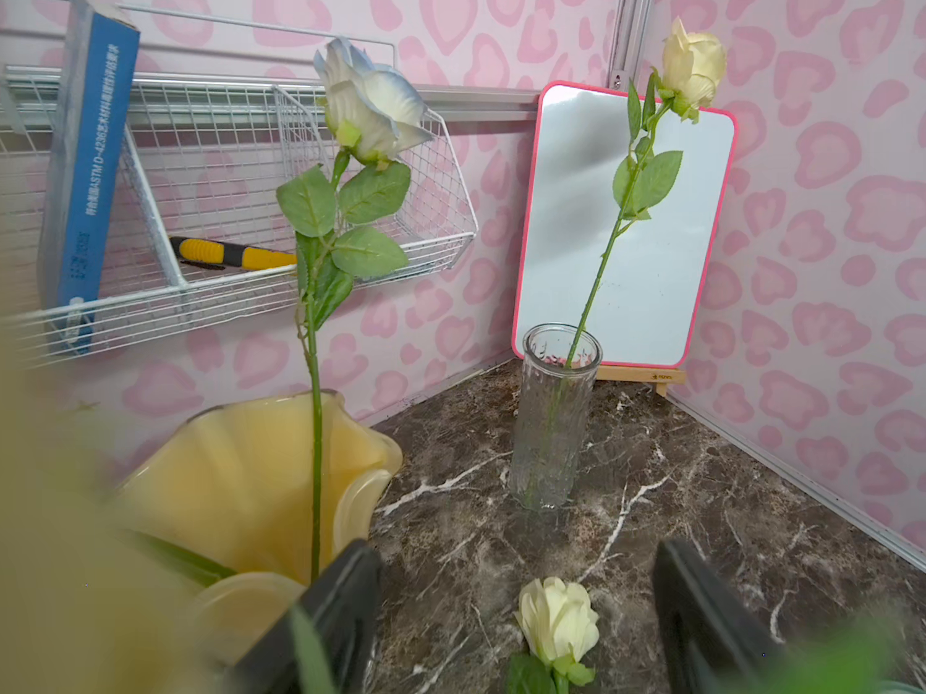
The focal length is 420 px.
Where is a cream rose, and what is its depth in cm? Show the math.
Pixel: (693, 51)
Opposite edges: (662, 60), (717, 85)
Size in pixels = √((717 − 662)² + (85 − 60)²) = 60 px
True size ≈ 5.7 cm
Distance = focal length × true size / size in pixels = 420 × 5.7 / 60 = 39.9 cm
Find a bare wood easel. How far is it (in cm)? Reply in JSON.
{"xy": [664, 378], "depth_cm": 64.3}
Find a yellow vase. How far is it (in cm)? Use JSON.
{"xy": [219, 494], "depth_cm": 25.4}
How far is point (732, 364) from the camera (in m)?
0.664
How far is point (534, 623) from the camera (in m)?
0.351
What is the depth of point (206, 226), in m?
0.372
